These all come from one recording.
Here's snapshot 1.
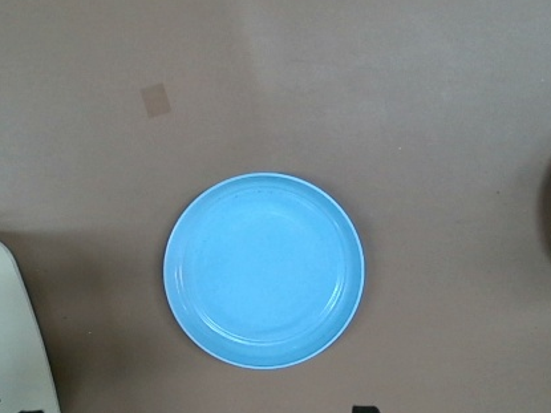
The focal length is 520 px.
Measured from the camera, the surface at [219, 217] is 513 mm away.
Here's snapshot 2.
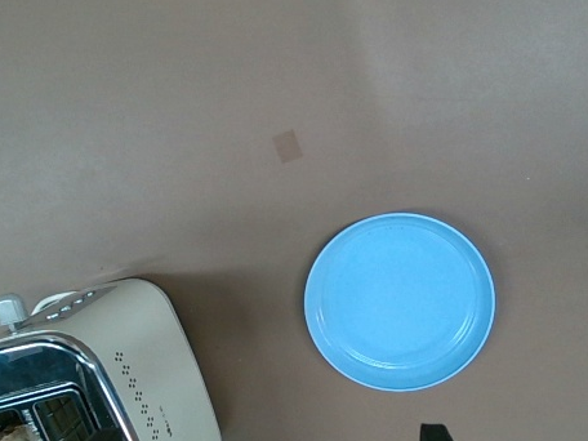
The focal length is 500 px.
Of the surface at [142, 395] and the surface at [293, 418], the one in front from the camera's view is the surface at [142, 395].
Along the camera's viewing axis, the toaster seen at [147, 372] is 458 mm out.
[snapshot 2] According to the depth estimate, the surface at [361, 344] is 546 mm from the camera.
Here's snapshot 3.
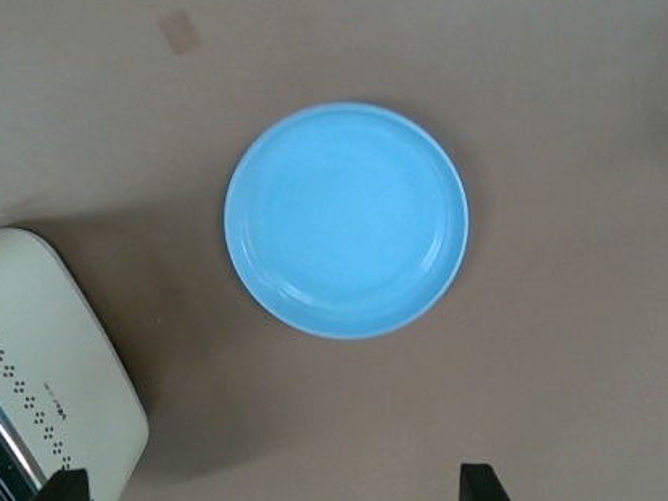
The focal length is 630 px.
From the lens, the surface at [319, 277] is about 541 mm away.
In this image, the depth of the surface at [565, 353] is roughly 571 mm.
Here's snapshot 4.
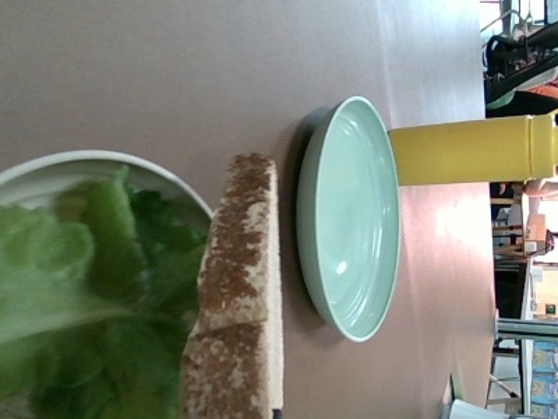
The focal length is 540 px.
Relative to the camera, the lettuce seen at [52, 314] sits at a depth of 181 mm.
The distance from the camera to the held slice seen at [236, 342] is 120 mm.
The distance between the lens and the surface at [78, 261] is 190 mm.
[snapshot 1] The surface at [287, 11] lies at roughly 510 mm from the camera.
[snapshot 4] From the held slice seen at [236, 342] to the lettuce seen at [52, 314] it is 91 mm.
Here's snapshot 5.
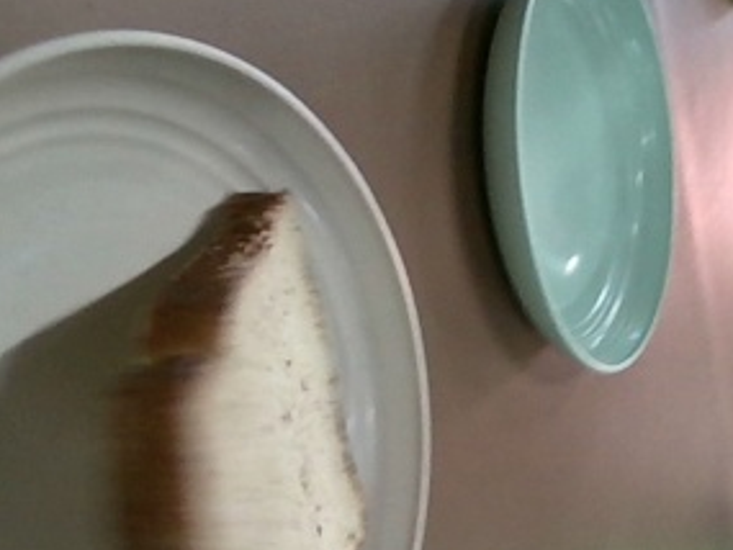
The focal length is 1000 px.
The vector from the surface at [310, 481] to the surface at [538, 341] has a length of 298 mm.
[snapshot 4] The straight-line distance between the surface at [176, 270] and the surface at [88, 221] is 39 mm.
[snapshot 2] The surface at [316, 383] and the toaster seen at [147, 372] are 203 mm apart.
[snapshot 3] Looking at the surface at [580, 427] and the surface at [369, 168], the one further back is the surface at [580, 427].
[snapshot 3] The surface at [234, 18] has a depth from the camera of 482 mm.
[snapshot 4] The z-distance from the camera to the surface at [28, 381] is 176 mm.
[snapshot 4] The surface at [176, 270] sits 216 mm from the camera.
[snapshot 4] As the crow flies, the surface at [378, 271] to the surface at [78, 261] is 390 mm.
